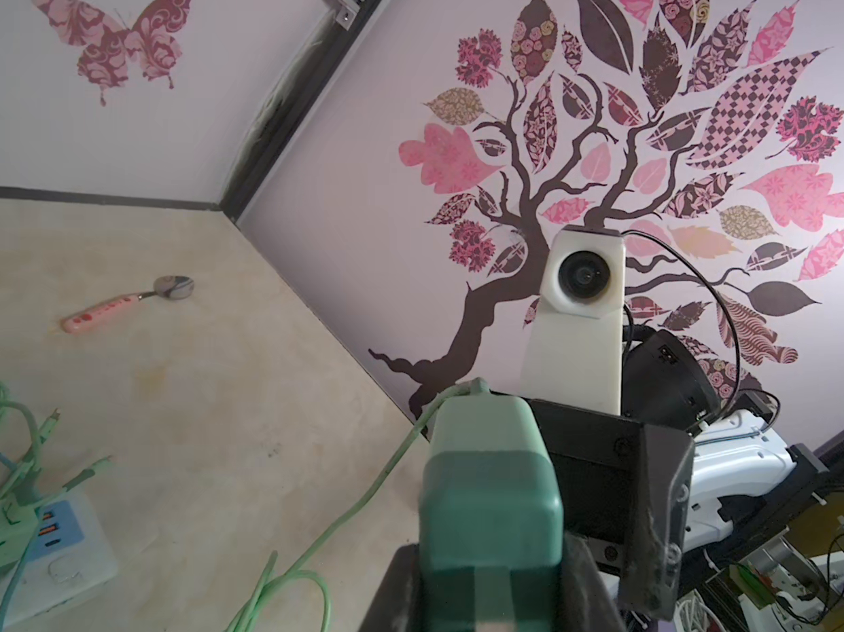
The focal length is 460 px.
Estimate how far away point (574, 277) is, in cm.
19.8
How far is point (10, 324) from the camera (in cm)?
43.7
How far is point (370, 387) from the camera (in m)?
0.80
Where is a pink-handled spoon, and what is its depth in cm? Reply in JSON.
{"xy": [174, 287], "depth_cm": 60.7}
